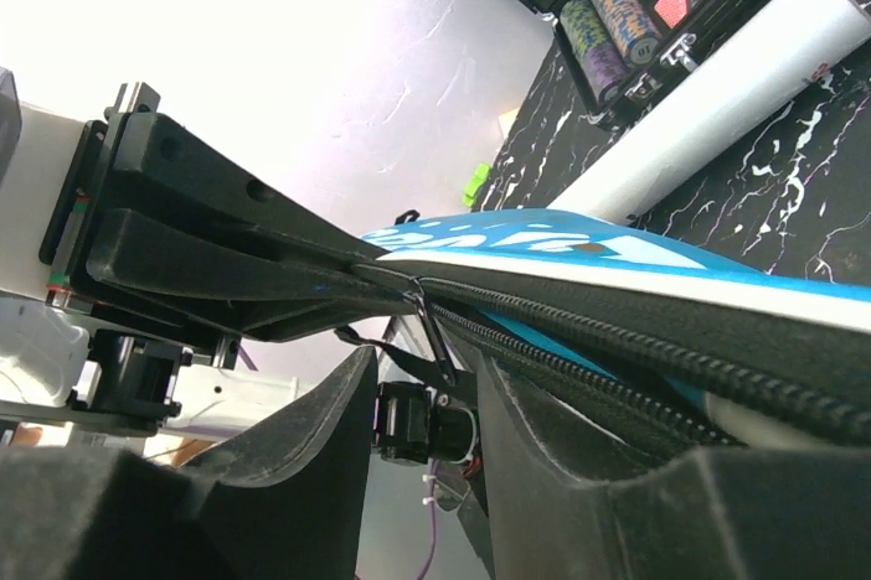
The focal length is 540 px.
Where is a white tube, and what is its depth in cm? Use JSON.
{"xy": [809, 27], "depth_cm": 35.9}
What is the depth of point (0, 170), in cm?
14.2
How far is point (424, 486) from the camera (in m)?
0.700
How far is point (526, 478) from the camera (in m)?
0.063
